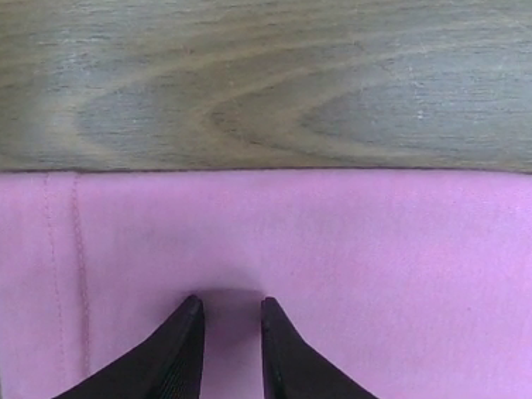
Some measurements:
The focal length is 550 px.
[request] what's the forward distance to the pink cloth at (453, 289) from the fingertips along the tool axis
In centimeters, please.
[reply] 0.8 cm
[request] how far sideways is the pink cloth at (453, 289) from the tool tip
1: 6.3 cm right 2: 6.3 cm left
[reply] 1
